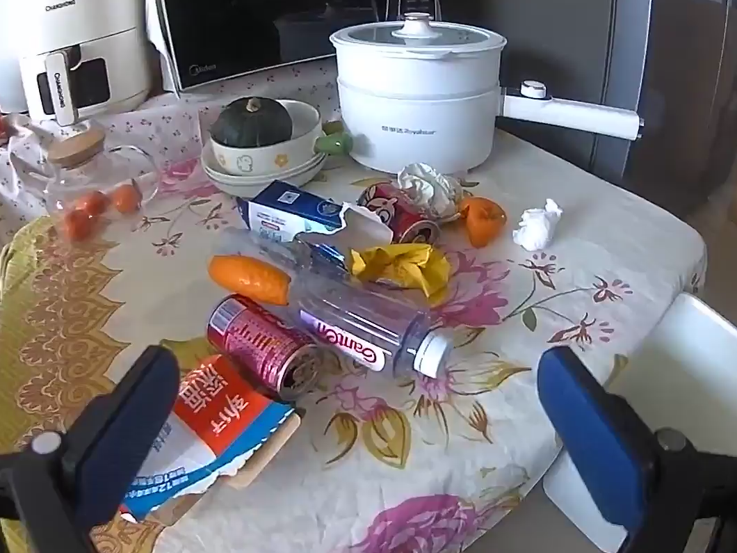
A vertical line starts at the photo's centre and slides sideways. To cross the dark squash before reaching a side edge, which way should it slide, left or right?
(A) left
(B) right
(A)
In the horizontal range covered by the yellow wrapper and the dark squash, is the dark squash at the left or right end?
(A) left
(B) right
(A)
